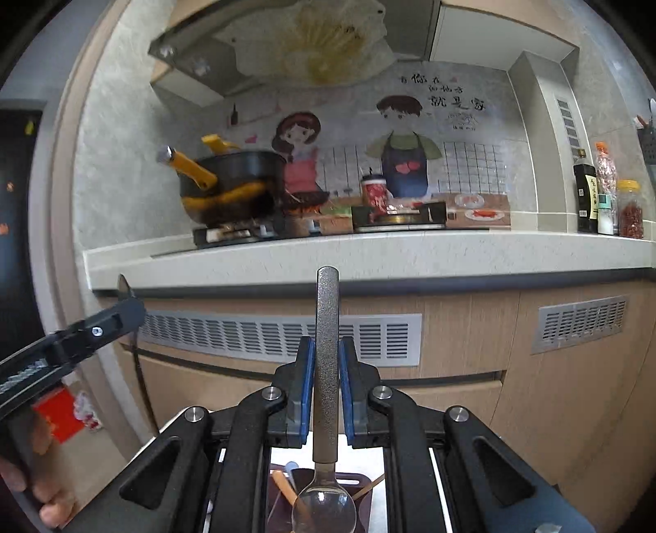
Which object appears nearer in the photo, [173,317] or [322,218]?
[173,317]

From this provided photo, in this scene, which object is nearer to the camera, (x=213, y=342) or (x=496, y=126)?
(x=213, y=342)

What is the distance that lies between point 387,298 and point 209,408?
0.445 metres

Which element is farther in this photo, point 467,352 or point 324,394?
point 467,352

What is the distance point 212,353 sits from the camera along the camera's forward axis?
0.418 meters

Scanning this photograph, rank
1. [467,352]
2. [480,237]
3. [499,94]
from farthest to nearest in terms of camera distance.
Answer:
[499,94] > [467,352] > [480,237]

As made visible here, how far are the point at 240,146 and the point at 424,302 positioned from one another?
3.136 feet

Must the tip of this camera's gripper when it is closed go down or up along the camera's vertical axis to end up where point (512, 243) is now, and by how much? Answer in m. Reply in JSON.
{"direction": "up", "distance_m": 0.080}

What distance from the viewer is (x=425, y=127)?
739 millimetres

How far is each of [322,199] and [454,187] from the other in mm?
481

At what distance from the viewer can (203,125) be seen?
3.002 feet

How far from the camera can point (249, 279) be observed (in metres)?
0.339

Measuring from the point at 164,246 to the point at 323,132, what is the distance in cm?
71.4

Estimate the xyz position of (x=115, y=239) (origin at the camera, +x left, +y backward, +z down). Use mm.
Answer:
(644, -562, -118)

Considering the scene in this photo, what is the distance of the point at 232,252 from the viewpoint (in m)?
0.337

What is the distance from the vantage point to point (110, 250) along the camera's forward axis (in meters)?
0.542

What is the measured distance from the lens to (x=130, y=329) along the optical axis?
4.48 inches

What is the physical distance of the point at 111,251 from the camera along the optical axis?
1.787 feet

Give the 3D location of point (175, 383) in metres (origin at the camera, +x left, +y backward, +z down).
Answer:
(0.349, -0.473, 0.243)

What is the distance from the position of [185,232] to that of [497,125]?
1.301 metres

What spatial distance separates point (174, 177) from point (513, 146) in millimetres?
1320

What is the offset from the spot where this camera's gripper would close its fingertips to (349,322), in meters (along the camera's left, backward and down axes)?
(-0.031, -0.217, 0.025)

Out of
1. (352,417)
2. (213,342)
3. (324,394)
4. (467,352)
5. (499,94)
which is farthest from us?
(499,94)

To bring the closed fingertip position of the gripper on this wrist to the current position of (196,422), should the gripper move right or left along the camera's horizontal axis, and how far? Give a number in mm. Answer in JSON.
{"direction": "left", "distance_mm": 42}

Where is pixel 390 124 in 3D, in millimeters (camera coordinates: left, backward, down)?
(-230, -765, -555)

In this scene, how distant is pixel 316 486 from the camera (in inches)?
3.87

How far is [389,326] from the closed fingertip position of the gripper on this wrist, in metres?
0.223
